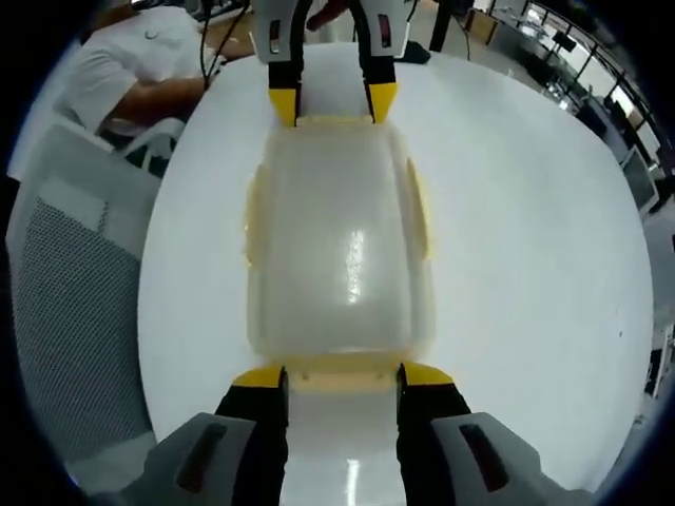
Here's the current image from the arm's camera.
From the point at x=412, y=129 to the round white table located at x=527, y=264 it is 152 mm.
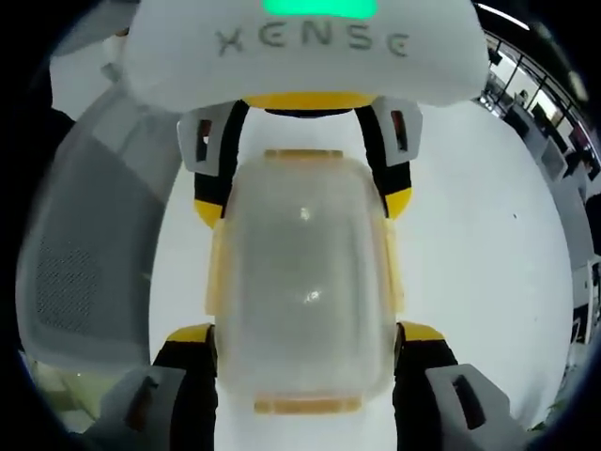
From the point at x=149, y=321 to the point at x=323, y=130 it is 334 mm.
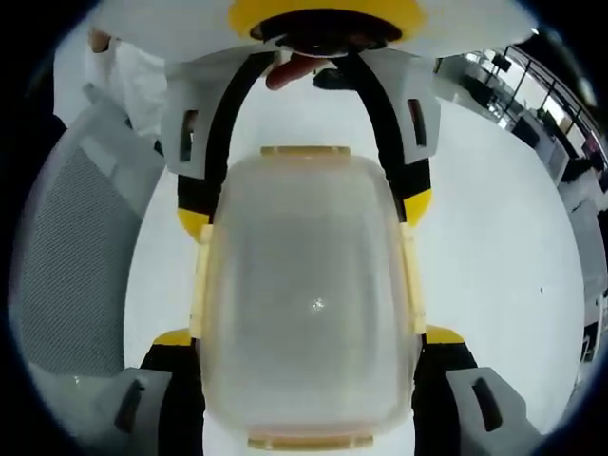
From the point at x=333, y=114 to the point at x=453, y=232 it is 233 mm.
